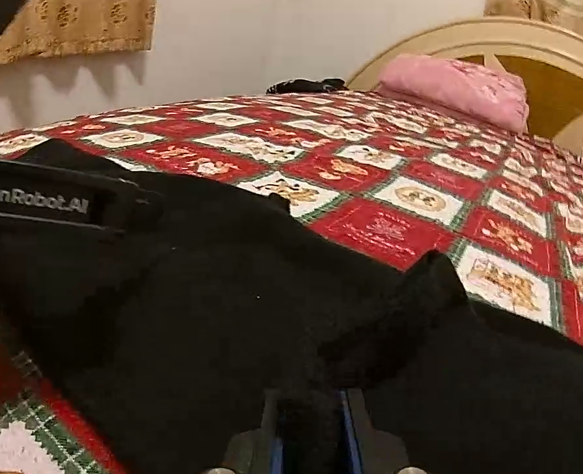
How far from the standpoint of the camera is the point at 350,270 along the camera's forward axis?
0.618ft

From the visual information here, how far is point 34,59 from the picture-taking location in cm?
109.6

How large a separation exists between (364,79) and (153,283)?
1.968 m

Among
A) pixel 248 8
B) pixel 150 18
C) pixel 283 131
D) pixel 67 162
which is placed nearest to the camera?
pixel 67 162

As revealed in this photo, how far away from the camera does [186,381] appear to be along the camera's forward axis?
0.126 m

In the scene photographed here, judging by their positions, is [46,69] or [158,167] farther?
[46,69]

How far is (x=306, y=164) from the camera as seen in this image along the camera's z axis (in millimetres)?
415

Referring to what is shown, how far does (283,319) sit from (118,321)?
0.217 ft

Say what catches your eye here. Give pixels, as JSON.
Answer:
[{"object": "pants", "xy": [388, 315]}]

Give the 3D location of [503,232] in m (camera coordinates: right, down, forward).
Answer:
(0.190, -0.009, 0.326)

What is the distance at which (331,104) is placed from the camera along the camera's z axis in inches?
37.62

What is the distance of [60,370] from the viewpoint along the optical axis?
12.7 cm

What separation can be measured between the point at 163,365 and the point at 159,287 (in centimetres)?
4.3

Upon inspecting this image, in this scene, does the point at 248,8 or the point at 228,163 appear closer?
the point at 228,163

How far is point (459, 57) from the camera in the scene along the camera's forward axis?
1603 millimetres

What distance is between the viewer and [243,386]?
12.4 centimetres

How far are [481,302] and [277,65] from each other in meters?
2.218

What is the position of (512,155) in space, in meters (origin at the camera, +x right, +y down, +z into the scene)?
(0.496, -0.202, 0.804)
